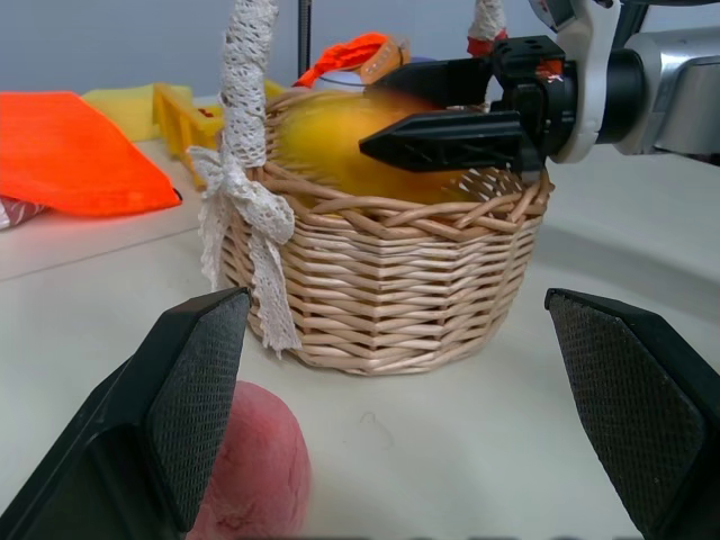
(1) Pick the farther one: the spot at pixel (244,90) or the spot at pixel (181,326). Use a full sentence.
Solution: Between the spot at pixel (244,90) and the spot at pixel (181,326), the object deeper in the scene is the spot at pixel (244,90).
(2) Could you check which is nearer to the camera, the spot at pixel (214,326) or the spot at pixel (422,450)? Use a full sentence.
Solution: Of the spot at pixel (214,326) and the spot at pixel (422,450), the lower depth value goes to the spot at pixel (214,326).
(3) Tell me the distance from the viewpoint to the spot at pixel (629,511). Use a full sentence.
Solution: Seen from the camera, the spot at pixel (629,511) lies at a depth of 0.073 meters.
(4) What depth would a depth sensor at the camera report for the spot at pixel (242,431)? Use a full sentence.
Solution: Along the camera's viewing axis, the spot at pixel (242,431) is 0.143 meters out.
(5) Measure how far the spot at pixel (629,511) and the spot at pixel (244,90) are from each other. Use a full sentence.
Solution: The distance from the spot at pixel (629,511) to the spot at pixel (244,90) is 0.183 meters.
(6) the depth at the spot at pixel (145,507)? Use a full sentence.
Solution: Along the camera's viewing axis, the spot at pixel (145,507) is 0.061 meters out.
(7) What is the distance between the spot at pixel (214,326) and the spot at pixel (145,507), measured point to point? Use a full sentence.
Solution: The spot at pixel (145,507) lies at a distance from the spot at pixel (214,326) of about 0.030 meters.
